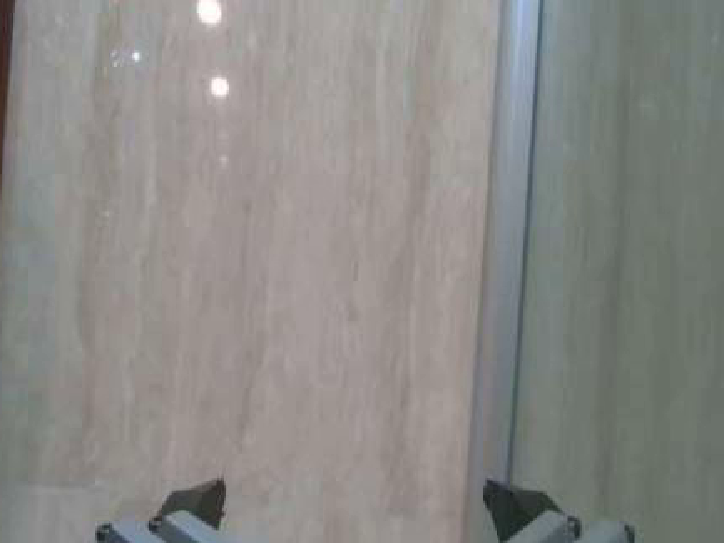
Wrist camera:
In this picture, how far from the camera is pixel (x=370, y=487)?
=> 569 millimeters
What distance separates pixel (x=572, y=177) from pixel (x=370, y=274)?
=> 248 millimeters
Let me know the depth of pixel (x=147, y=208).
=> 535 millimeters
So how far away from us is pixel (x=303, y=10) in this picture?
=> 585 millimeters
